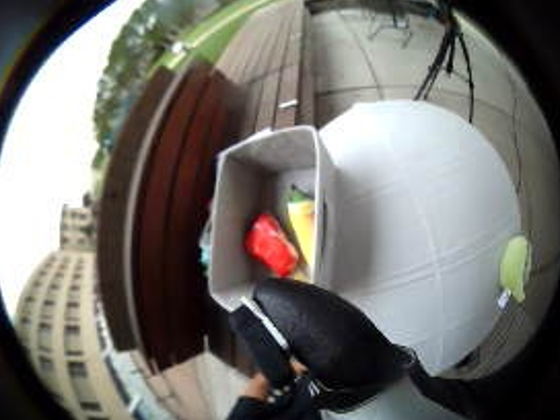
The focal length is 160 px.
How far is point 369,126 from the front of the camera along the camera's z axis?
0.38 m

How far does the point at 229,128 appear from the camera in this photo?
1.10m

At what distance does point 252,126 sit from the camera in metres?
1.00

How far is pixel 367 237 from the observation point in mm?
340

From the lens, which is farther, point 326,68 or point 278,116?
point 326,68

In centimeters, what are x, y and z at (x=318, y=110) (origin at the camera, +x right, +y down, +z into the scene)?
(34.4, -83.9, 120.3)

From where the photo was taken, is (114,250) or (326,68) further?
(326,68)

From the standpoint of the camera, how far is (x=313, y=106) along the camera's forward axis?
117.7 centimetres

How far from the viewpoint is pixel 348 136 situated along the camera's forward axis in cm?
39.7

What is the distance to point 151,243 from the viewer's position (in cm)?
69.9

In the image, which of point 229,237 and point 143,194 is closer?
point 229,237

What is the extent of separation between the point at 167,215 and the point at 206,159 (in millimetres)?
461

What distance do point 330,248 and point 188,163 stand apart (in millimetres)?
953

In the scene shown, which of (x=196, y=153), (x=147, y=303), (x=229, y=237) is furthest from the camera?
(x=196, y=153)

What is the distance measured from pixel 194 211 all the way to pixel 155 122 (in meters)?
0.63

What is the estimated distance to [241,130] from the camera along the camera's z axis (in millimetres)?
1037

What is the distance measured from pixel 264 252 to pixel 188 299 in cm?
89.0

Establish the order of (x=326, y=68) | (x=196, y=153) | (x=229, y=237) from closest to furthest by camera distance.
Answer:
(x=229, y=237), (x=196, y=153), (x=326, y=68)

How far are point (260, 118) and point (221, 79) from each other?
1.968 ft

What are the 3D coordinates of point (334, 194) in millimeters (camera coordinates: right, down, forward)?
(129, -36, 370)

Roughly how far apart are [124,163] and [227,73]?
1.49 metres

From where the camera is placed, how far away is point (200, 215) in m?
0.97

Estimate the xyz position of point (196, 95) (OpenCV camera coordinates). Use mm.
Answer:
(-571, -824, 871)
